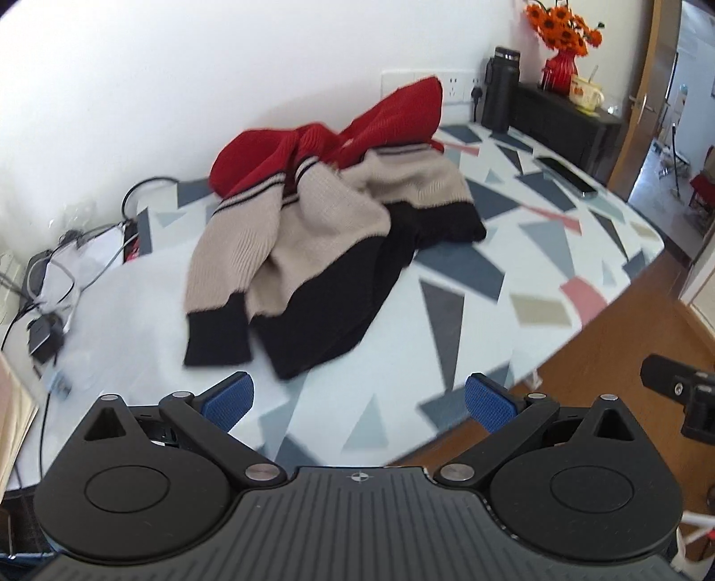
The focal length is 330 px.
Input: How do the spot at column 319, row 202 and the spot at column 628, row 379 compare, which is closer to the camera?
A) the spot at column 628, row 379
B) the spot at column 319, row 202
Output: B)
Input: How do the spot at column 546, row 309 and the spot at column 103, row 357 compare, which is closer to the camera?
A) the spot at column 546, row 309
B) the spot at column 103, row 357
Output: B)
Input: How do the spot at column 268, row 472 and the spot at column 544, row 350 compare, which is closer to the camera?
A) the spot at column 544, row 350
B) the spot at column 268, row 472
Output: B)
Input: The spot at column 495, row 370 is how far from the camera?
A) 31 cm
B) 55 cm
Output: A)
